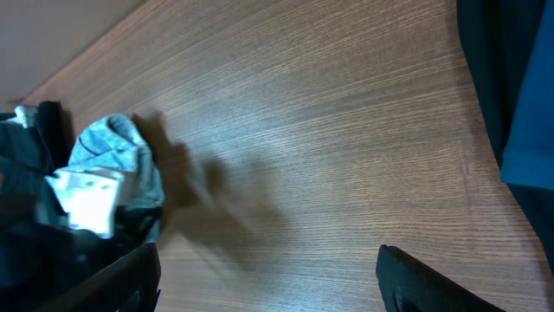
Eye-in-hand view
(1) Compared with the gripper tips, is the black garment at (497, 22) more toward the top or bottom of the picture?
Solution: Top
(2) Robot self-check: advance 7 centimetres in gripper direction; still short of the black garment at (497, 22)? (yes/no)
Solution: Yes
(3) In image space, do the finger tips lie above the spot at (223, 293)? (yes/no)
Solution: Yes
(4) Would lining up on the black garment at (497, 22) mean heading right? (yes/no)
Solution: Yes
